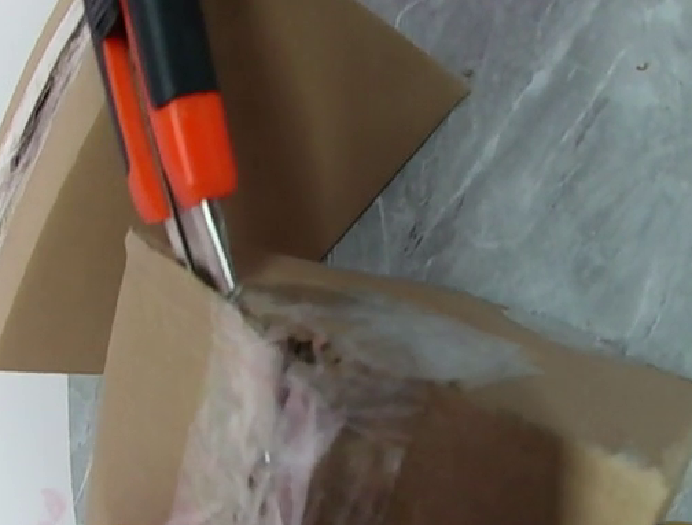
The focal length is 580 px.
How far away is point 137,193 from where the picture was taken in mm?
116

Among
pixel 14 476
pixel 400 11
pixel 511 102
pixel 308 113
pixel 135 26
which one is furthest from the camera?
pixel 14 476

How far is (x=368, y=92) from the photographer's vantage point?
9.55 inches

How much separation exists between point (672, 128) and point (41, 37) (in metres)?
0.304

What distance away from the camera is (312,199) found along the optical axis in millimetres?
277

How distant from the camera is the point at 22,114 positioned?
24.2 centimetres

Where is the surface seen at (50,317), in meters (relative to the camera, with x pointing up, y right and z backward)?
(-0.024, -0.137, -0.239)

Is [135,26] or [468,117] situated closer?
[135,26]

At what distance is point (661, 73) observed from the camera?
212 mm

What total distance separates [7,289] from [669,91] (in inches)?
11.91

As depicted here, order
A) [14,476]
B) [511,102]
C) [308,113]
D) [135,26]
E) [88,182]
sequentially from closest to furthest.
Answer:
[135,26] < [88,182] < [308,113] < [511,102] < [14,476]

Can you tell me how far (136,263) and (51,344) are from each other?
0.155 meters

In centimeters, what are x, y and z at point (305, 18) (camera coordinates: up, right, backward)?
(8.9, -1.6, -19.9)

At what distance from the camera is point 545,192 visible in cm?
24.4

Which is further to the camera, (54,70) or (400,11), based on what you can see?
(400,11)

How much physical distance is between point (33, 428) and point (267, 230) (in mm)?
409

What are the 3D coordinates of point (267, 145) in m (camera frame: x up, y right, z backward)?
(0.048, -0.033, -0.235)

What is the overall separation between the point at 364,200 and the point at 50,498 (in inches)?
18.51

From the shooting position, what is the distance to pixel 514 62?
261 mm

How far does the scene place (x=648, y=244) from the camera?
0.210 metres

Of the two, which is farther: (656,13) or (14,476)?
(14,476)

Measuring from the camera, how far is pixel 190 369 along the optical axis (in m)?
0.123
